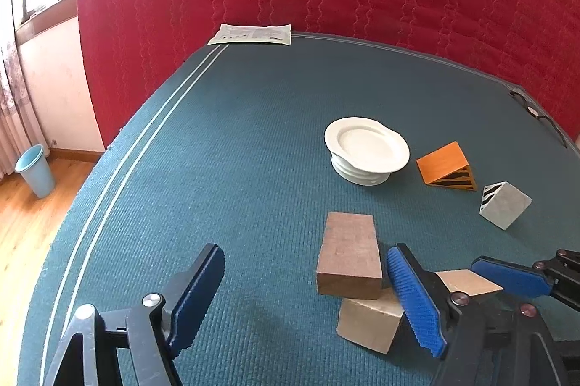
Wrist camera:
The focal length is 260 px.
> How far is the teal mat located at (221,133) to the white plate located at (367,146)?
approx 12.4 cm
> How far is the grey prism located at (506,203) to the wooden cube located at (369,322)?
approx 14.7 cm
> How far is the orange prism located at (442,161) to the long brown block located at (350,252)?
approx 13.4 cm
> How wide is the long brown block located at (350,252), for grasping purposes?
I'd estimate 2.8 cm.
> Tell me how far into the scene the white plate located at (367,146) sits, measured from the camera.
The white plate located at (367,146) sits about 19.2 cm away.
